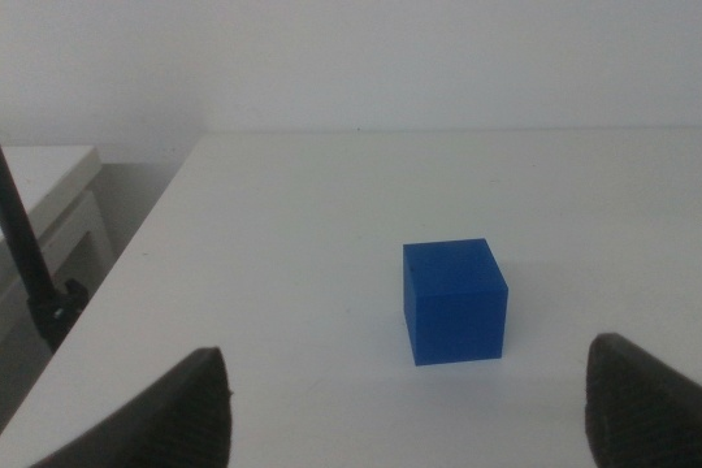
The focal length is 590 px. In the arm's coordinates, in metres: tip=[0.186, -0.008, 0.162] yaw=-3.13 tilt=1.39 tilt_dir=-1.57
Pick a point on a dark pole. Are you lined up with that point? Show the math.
Dark pole: at (17, 221)
Going straight down, the gripper lands: below the image
Offset right in the image: about -0.279 m
Offset up in the image: about 0.295 m
Image right, in the arm's axes = (cos(yaw), sin(yaw)) = (cos(-3.13), sin(-3.13)) = (-1.000, -0.012)
Image up, in the arm's axes = (-sin(yaw), cos(yaw)) = (0.012, -1.000)
Move = offset right * image right + offset up * image up = -0.279 * (-1.000, -0.012) + 0.295 * (0.012, -1.000) = (0.283, -0.292) m
New position = tip + move = (0.186, -0.008) + (0.283, -0.292) = (0.469, -0.300) m
Distance to move = sqrt(0.283^2 + (-0.292)^2) = 0.407 m
Lined up (within 0.02 m)? 0.407 >= 0.02, so no
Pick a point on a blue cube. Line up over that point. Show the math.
Blue cube: at (454, 300)
Going straight down, the gripper lands: below the image
Offset right in the image: about 0.030 m
Offset up in the image: about 0.160 m
Image right, in the arm's axes = (cos(yaw), sin(yaw)) = (cos(-3.13), sin(-3.13)) = (-1.000, -0.012)
Image up, in the arm's axes = (-sin(yaw), cos(yaw)) = (0.012, -1.000)
Move = offset right * image right + offset up * image up = 0.030 * (-1.000, -0.012) + 0.160 * (0.012, -1.000) = (-0.028, -0.160) m
New position = tip + move = (0.186, -0.008) + (-0.028, -0.160) = (0.158, -0.168) m
Distance to move = sqrt((-0.028)^2 + (-0.160)^2) = 0.162 m
Lined up before the move (within 0.02 m)? 0.162 >= 0.02, so no
